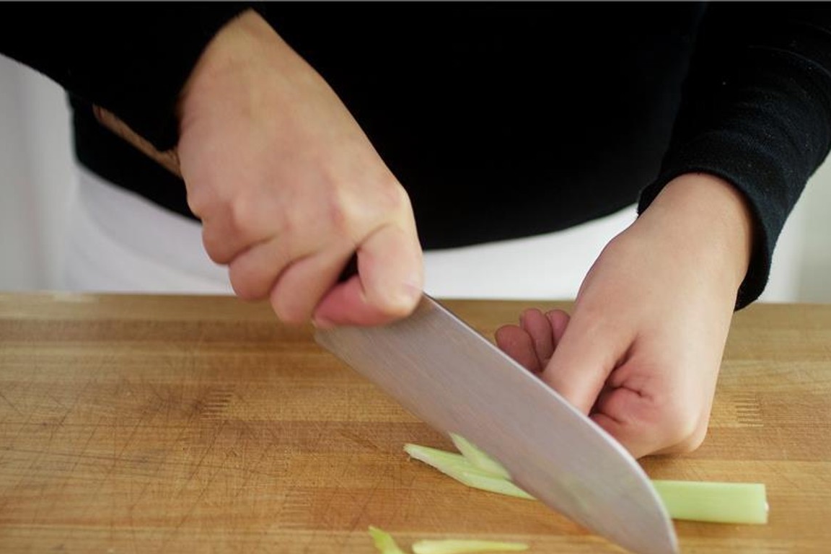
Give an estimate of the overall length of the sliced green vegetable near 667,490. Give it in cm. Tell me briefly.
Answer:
I'd say 13.1 cm.
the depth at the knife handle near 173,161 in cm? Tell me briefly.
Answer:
Maybe 65.6 cm.
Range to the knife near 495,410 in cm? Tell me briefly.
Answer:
The camera is 60.1 cm from the knife near 495,410.
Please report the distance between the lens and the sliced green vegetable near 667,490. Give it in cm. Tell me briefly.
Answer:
I'd estimate 60.2 cm.
